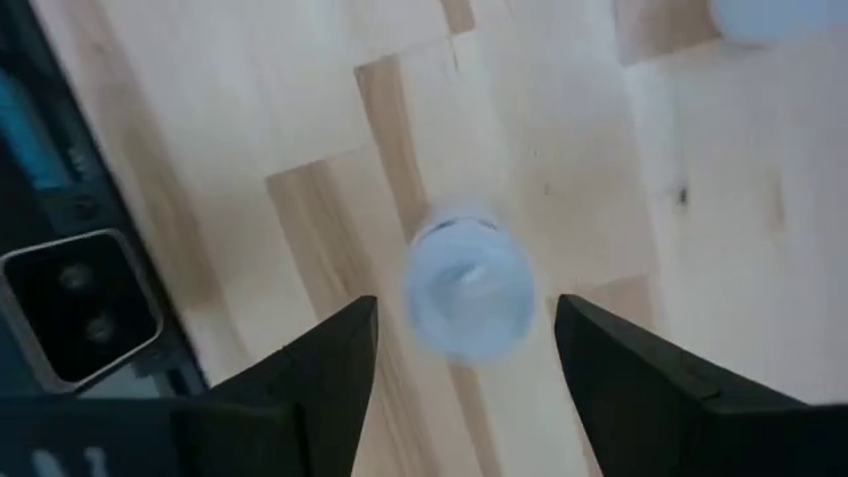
To line the gripper up with the white bottle at <755, 21>, it needs to move 9.3cm right.
Moving straight along its axis, the tool tip reaches the level of the white bottle at <755, 21> after 5.4cm.
